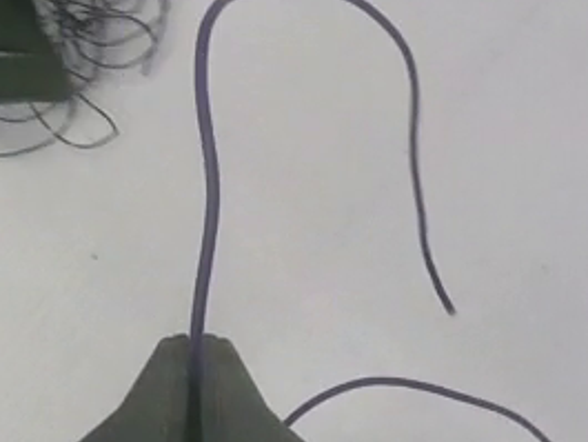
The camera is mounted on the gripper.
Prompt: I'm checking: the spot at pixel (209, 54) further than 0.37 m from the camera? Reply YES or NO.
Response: YES.

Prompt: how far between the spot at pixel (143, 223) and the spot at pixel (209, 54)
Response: Between the spot at pixel (143, 223) and the spot at pixel (209, 54), the distance is 0.103 m.

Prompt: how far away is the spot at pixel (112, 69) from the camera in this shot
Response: The picture puts the spot at pixel (112, 69) at a depth of 0.486 m.

